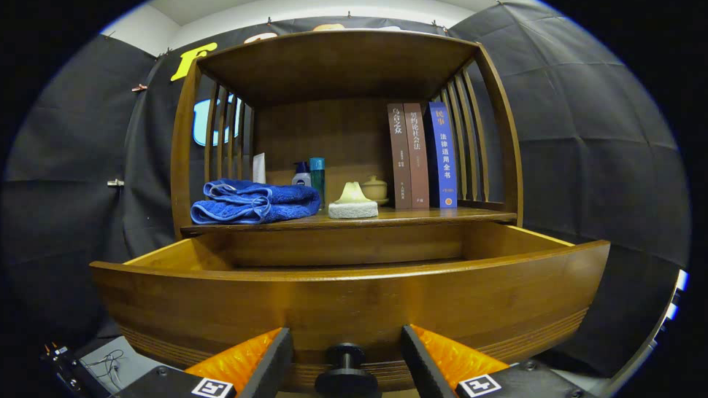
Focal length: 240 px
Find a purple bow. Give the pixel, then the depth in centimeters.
no purple bow visible
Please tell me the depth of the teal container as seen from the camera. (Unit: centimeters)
56.3
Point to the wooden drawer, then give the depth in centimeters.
(349, 303), 12.7 centimetres
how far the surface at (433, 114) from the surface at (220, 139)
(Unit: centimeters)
45.8
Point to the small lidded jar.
(375, 188)
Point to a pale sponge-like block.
(353, 209)
